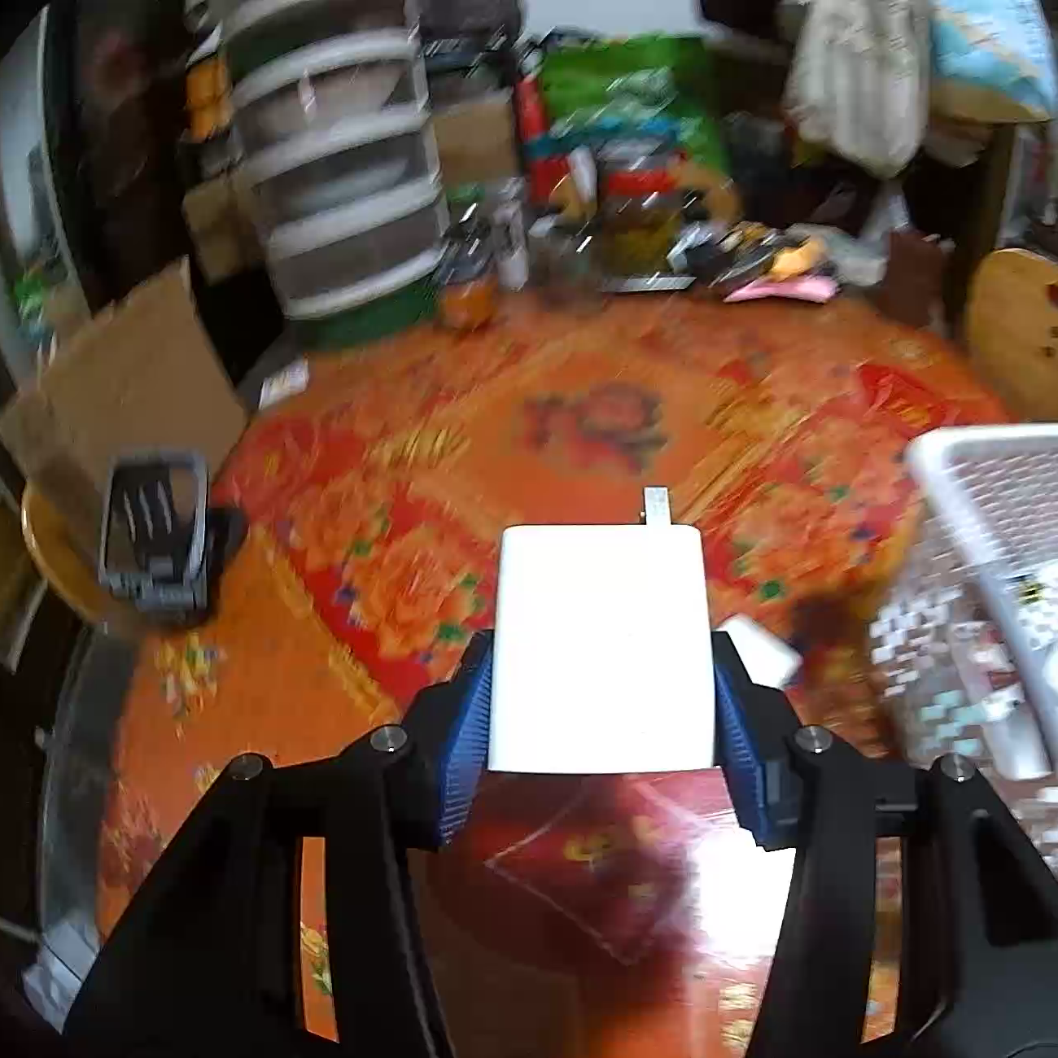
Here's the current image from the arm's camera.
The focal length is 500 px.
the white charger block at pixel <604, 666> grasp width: 4.6 cm
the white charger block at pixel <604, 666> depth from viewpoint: 10.1 cm
